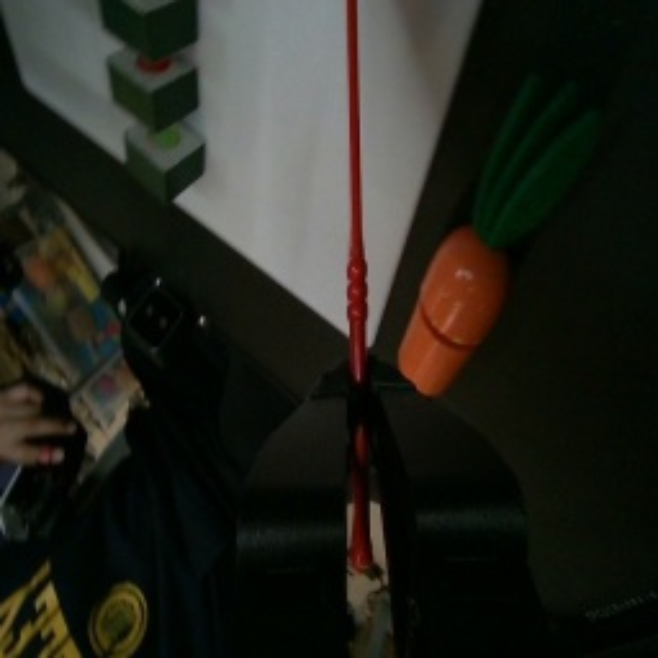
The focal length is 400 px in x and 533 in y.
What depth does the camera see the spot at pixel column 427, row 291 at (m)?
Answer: Approximately 0.20 m.
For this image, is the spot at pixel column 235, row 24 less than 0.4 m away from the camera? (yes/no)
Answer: Yes.
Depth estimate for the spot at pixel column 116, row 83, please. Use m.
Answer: Approximately 0.24 m.
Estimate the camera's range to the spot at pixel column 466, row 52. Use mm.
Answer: Approximately 163 mm.
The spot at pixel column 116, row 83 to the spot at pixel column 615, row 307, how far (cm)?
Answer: Approximately 28 cm.
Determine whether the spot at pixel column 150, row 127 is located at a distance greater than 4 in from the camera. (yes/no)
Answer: Yes.
